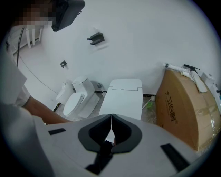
Depth estimate for the cistern at pixel 126,84, please. -> From the viewpoint of this photo, the cistern at pixel 126,84 is 0.629 m away.
how far away is point 133,83 from the camera in this shot -> The distance from the camera to point 133,83 is 0.603 m.
Taking 0.4 m as the threshold, is point 103,75 beyond it from the camera? (Y/N) -> Y.
distance camera point 150,93 -> Point 150,93 is at a depth of 0.822 m.
Point 154,122 — depth? -> Point 154,122 appears at a camera distance of 0.587 m.
How far would I have to move to get from the cistern at pixel 126,84 to point 133,83 in a straight line? -> Straight-line distance, the cistern at pixel 126,84 to point 133,83: 0.085 m.
